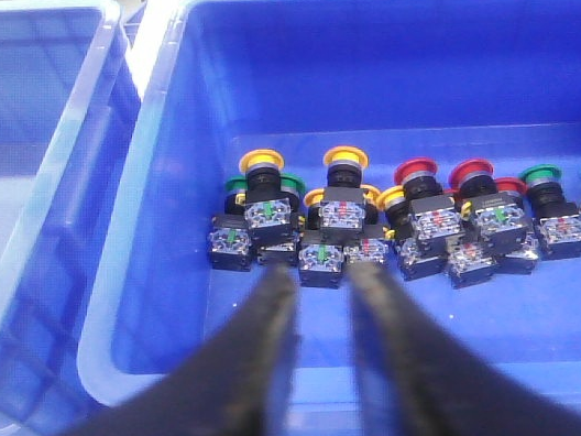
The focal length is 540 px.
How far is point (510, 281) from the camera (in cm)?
44.0
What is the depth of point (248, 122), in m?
0.54
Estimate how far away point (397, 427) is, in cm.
8.4
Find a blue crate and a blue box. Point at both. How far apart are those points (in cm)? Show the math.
Blue crate: pixel (54, 106), depth ≈ 51.6 cm
Blue box: pixel (544, 66), depth ≈ 48.9 cm
Offset across the image ≈ 45.5 cm
Depth offset = 51.6 − 48.9 = 2.7 cm
Distance = √(offset across the image² + depth offset²) = √(45.5² + 2.7²) = 45.6 cm
